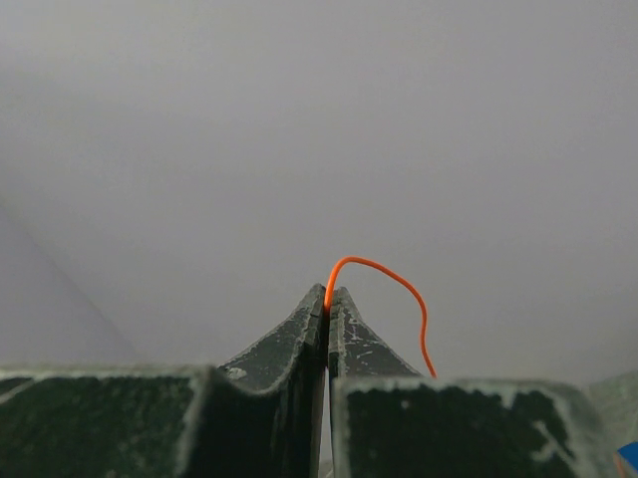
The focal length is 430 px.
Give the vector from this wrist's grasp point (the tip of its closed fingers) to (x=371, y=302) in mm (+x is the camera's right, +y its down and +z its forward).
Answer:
(76, 78, 503)

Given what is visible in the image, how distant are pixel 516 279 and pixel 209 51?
1.681 ft

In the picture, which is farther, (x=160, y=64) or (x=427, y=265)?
(x=427, y=265)

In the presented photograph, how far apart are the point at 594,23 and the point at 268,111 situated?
0.38 metres

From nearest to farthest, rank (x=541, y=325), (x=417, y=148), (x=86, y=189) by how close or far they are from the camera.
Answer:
(x=417, y=148)
(x=86, y=189)
(x=541, y=325)

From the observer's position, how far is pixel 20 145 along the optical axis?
1.784 feet

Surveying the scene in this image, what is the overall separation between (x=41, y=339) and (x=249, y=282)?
26.6cm

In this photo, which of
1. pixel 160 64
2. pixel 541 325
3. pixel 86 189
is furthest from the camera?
pixel 541 325

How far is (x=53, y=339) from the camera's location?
22.55 inches

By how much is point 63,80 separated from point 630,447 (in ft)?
2.87

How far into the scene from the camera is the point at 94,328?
644mm

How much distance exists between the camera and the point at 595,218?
0.57 m

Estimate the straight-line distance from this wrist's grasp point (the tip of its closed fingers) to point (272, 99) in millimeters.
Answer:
409

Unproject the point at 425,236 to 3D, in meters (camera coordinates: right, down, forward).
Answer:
(0.149, -0.004, 0.595)

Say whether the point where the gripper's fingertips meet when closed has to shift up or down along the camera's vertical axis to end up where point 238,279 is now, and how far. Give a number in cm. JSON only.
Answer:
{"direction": "down", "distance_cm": 4.0}

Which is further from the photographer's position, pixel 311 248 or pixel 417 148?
pixel 311 248

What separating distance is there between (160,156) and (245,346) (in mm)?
322

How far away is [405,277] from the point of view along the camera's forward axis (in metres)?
0.63

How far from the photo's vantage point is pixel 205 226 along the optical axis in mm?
596

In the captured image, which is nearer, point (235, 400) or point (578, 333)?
point (235, 400)

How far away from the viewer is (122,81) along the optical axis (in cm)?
50.2

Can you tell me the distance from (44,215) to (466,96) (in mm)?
564

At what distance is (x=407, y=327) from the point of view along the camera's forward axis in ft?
2.20

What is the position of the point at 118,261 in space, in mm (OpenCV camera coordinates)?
(-282, 32, 625)

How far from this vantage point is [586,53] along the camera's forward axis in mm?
474

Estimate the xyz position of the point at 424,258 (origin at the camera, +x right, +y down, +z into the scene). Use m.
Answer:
(0.152, 0.028, 0.612)

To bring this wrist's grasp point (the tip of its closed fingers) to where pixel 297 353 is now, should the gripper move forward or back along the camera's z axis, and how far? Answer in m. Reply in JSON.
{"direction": "back", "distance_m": 0.063}
